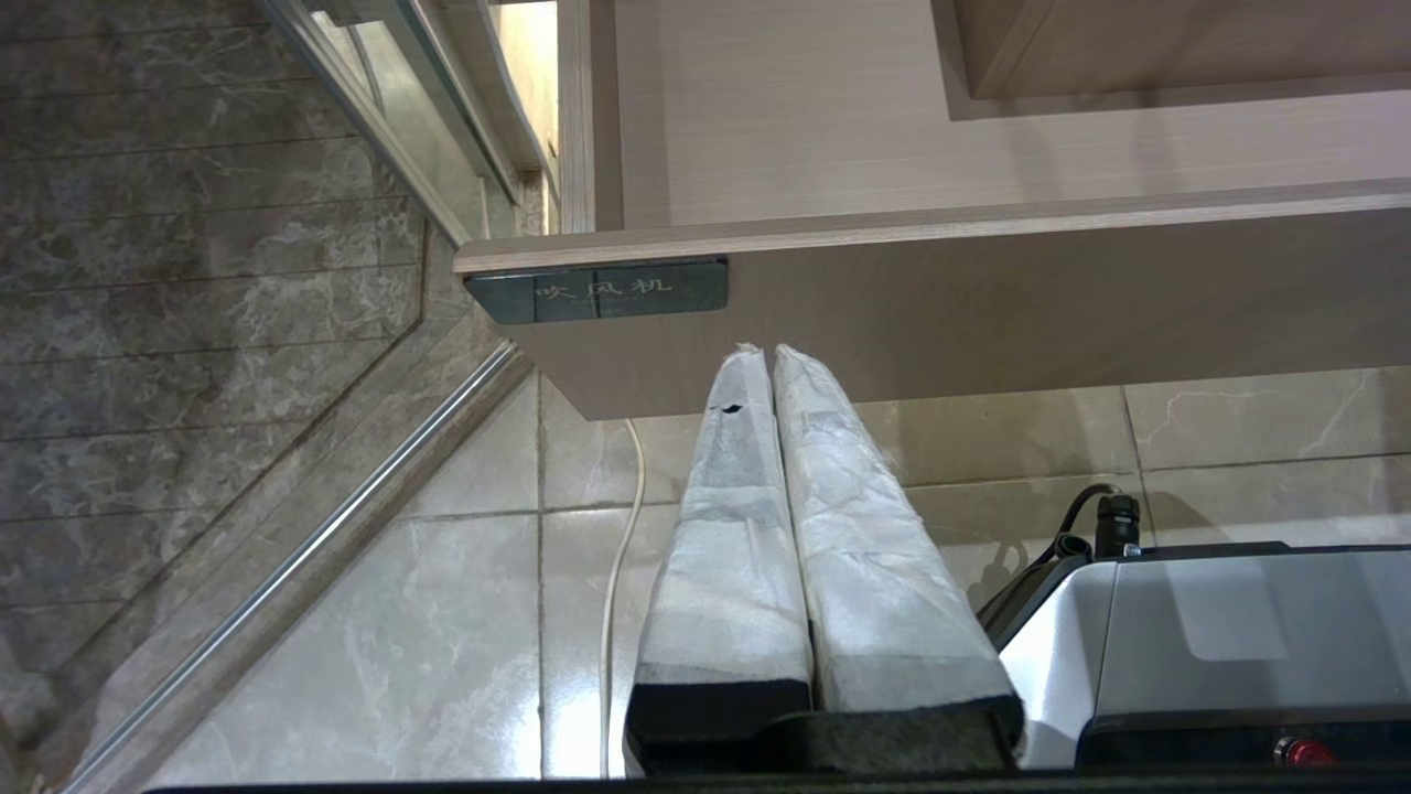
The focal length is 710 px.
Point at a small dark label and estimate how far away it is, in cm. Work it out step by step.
Location: (600, 290)
Opposite edges: (480, 300), (727, 282)
Size in pixels = √((727 − 480)² + (300 − 282)²) = 248 px
Physical size ≈ 9.4 cm
Depth = focal length × physical size / size in pixels = 710 × 9.4 / 248 = 26.9 cm
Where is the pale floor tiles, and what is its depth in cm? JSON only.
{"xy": [441, 617], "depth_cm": 63.0}
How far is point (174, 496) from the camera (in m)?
0.641
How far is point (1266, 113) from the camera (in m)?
0.482
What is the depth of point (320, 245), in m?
0.716
